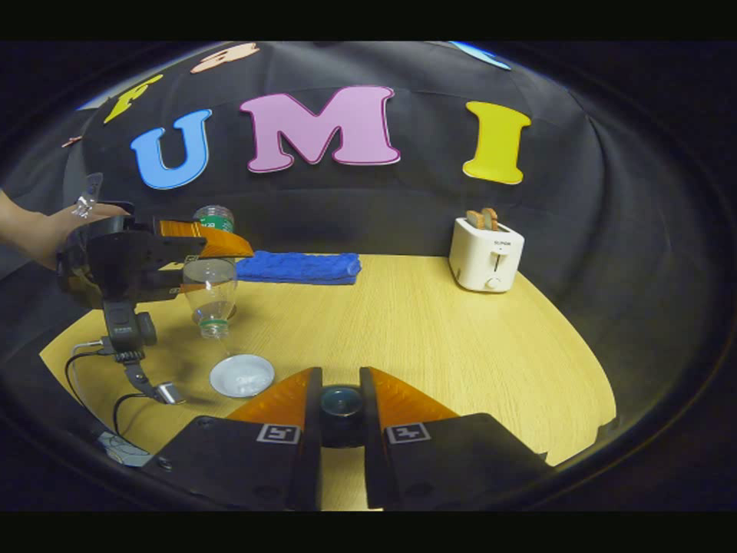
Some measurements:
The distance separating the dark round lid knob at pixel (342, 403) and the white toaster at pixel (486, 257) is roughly four hundred eighty-one millimetres.
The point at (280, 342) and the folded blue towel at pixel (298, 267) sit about three hundred three millimetres from each other.
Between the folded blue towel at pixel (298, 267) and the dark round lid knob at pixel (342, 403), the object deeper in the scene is the folded blue towel.
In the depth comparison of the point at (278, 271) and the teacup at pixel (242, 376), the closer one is the teacup at pixel (242, 376).
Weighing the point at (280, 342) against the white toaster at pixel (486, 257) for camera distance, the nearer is the point at (280, 342).
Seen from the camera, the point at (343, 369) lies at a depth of three hundred forty millimetres.
